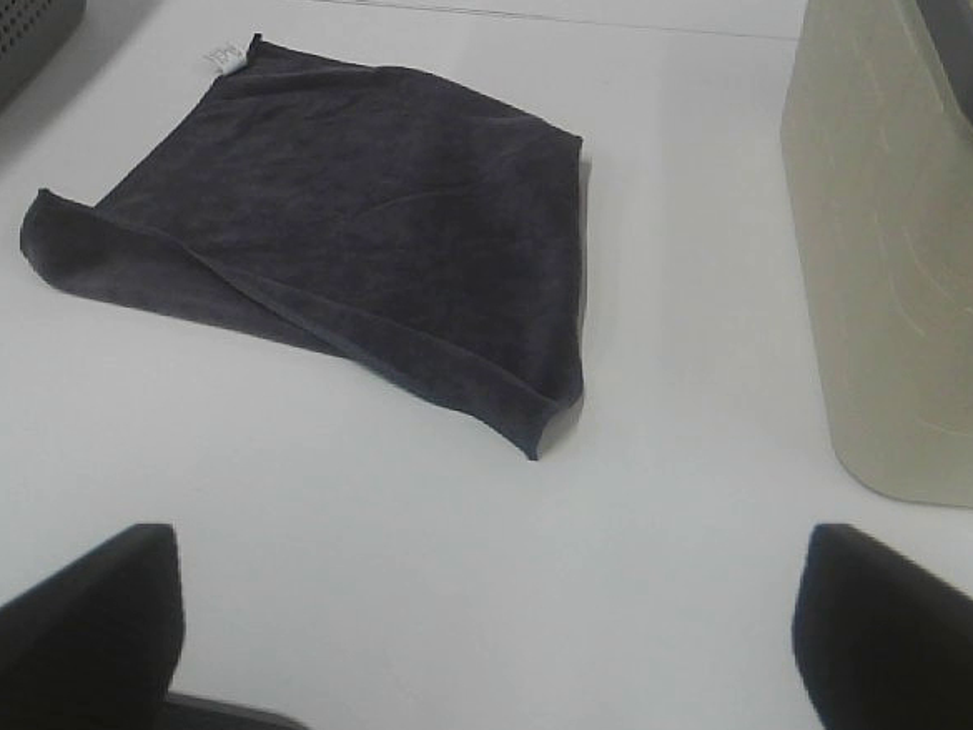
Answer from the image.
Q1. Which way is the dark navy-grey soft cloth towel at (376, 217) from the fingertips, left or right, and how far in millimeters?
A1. 62 mm left

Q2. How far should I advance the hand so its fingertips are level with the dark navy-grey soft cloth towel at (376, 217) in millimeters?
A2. 422 mm

